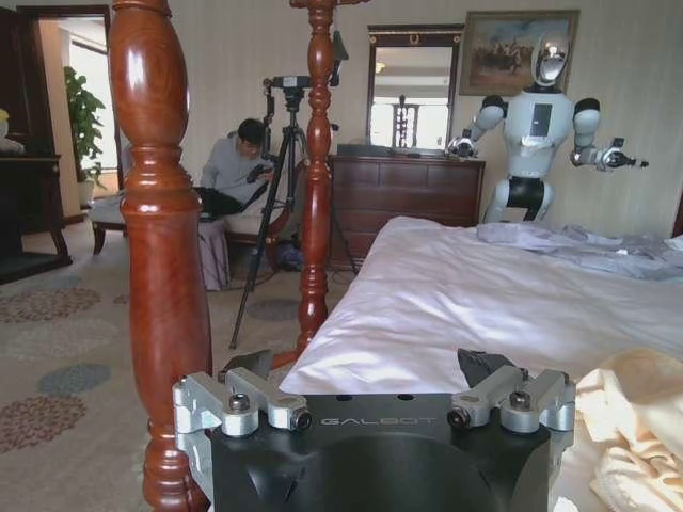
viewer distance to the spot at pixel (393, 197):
3.19 m
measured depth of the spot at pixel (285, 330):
2.15 m
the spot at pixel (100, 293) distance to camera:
2.55 m
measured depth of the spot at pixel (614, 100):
3.19 m
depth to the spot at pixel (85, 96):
4.98 m
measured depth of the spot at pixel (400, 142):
3.50 m
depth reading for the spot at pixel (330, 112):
3.56 m
